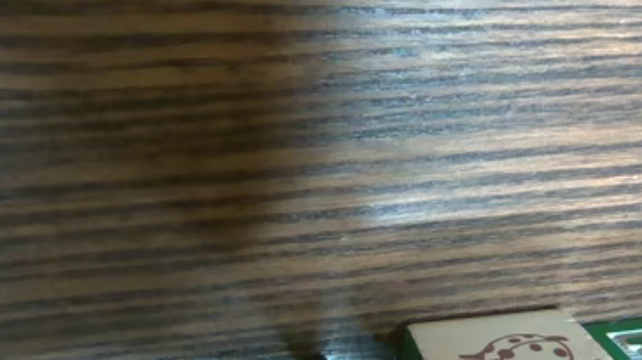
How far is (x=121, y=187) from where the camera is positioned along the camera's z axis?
8.5 cm

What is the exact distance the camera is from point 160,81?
0.081 m

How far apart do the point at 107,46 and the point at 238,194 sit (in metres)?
0.028

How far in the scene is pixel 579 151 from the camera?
3.66 inches

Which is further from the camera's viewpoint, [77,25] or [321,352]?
[321,352]

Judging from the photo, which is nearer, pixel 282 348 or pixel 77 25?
pixel 77 25

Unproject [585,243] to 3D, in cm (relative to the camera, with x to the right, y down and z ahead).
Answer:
(4.8, 1.1, 10.0)

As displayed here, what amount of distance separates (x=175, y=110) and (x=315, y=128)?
0.80 inches

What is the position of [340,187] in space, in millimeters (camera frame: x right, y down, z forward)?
(3, 1, 90)

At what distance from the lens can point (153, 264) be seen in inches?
3.56

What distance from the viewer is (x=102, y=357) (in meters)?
0.095

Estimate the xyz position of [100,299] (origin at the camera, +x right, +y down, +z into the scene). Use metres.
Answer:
(-0.035, 0.019, 0.091)

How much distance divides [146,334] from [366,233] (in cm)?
4.0

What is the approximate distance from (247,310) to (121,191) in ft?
0.092

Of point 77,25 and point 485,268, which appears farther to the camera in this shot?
point 485,268

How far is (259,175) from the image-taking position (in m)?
0.087

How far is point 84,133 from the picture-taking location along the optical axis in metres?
0.082

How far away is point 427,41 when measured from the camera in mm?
83

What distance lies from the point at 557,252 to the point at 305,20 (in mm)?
60

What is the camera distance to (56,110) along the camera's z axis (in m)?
0.081
